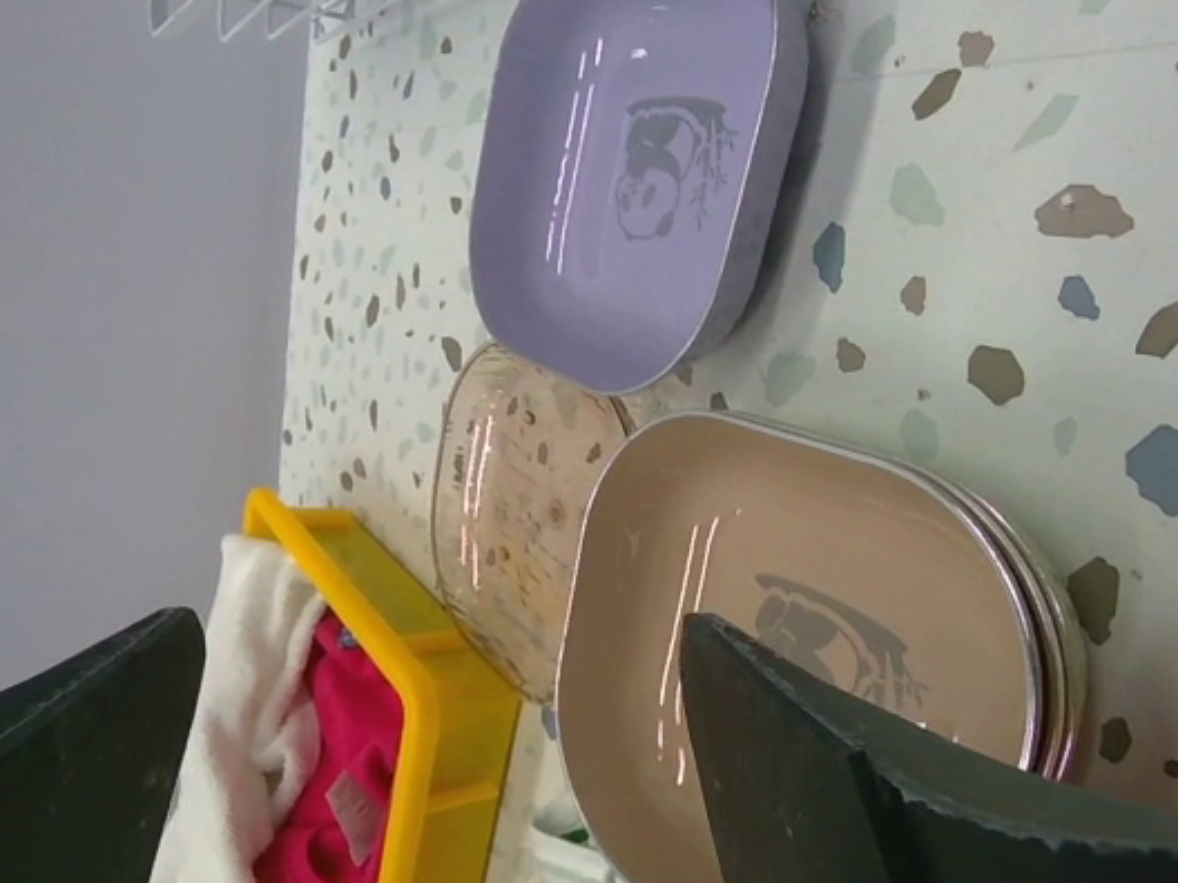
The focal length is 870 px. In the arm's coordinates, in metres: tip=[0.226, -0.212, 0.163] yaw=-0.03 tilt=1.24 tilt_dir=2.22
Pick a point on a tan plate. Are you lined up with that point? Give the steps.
Tan plate: at (822, 547)
Where the gripper would land if it went straight down: (919, 583)
Offset right in the image: about -0.030 m
Offset up in the image: about 0.007 m
Image right, in the arm's axes = (cos(yaw), sin(yaw)) = (cos(-0.03), sin(-0.03)) = (1.000, -0.030)
Image up, in the arm's axes = (-sin(yaw), cos(yaw)) = (0.030, 1.000)
Move = offset right * image right + offset up * image up = -0.030 * (1.000, -0.030) + 0.007 * (0.030, 1.000) = (-0.030, 0.008) m
Goal = tip + move = (0.226, -0.212) + (-0.030, 0.008) = (0.196, -0.204) m
Distance to move = sqrt((-0.030)^2 + 0.008^2) = 0.031 m
Lined up (within 0.02 m)? 0.031 >= 0.02, so no
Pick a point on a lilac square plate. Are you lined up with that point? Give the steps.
Lilac square plate: at (648, 88)
Where the gripper would land if it went straight down: (919, 583)
Offset right in the image: about -0.113 m
Offset up in the image: about 0.165 m
Image right, in the arm's axes = (cos(yaw), sin(yaw)) = (cos(-0.03), sin(-0.03)) = (1.000, -0.030)
Image up, in the arm's axes = (-sin(yaw), cos(yaw)) = (0.030, 1.000)
Move = offset right * image right + offset up * image up = -0.113 * (1.000, -0.030) + 0.165 * (0.030, 1.000) = (-0.108, 0.168) m
Goal = tip + move = (0.226, -0.212) + (-0.108, 0.168) = (0.118, -0.044) m
Distance to move = sqrt((-0.108)^2 + 0.168^2) = 0.200 m
Lined up (within 0.02 m)? 0.200 >= 0.02, so no
